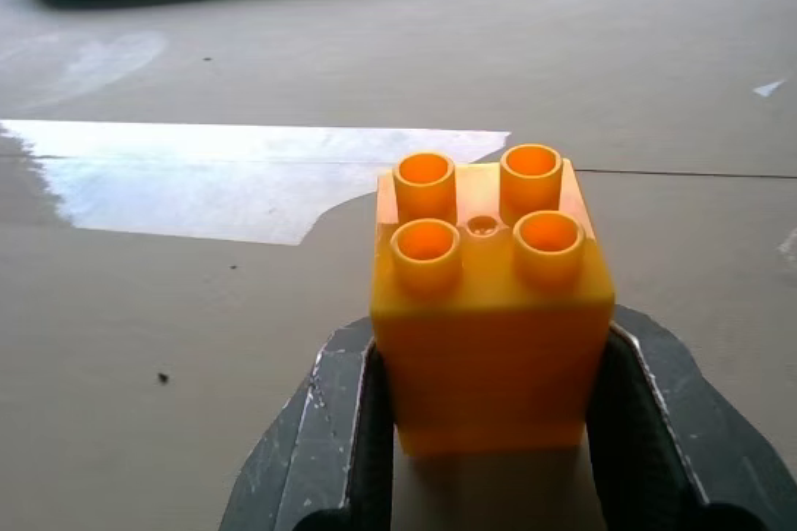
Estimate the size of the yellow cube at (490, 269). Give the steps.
Real size: about 4.9 cm
Endpoints: (483, 164), (503, 451)
Size in pixels = sqrt((503 - 483)^2 + (451 - 164)^2) = 288 px
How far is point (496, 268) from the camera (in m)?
0.078
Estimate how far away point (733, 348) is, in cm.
11.1
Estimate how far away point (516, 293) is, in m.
0.074
